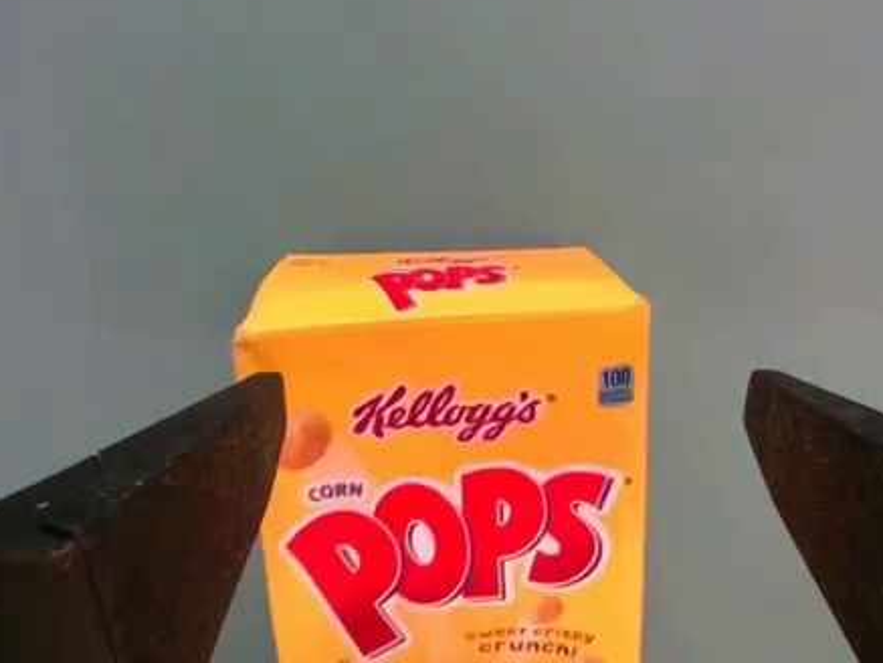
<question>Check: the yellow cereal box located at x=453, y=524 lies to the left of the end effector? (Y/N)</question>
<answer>Y</answer>
